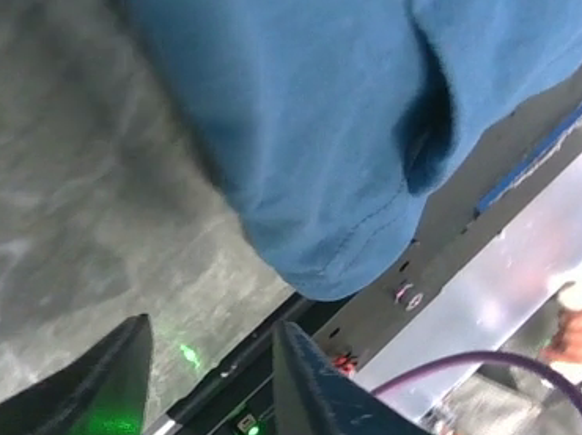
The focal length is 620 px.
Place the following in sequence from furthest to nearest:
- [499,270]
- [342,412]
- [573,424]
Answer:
1. [573,424]
2. [499,270]
3. [342,412]

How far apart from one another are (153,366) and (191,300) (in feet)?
0.094

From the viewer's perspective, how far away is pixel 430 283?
1.066 ft

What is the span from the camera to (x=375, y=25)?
0.141 m

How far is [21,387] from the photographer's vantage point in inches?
5.85

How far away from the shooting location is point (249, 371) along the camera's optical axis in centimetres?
24.0

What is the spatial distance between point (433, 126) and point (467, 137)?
0.039ft

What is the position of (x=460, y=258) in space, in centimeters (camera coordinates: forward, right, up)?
(33.5, 8.9, -2.2)

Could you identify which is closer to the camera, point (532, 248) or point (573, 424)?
point (532, 248)

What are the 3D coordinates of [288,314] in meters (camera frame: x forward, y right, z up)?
(0.234, -0.001, -0.037)

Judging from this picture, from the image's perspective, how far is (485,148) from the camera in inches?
10.35

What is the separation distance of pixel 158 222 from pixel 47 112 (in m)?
0.047

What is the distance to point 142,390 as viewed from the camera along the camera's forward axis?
5.20 inches

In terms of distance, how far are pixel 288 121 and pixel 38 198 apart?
5.6 centimetres

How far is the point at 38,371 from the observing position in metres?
0.150

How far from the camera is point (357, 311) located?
0.261 metres

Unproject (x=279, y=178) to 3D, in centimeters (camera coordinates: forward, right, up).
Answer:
(14.2, -0.3, 0.9)

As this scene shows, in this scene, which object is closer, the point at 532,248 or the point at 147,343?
the point at 147,343

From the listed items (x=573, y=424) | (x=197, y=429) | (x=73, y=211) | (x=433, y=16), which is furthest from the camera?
(x=573, y=424)

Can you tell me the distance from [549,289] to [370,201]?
1.794 feet

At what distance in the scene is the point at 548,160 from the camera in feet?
1.069

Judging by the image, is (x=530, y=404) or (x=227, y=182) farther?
(x=530, y=404)

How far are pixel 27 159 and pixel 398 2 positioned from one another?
0.087 meters
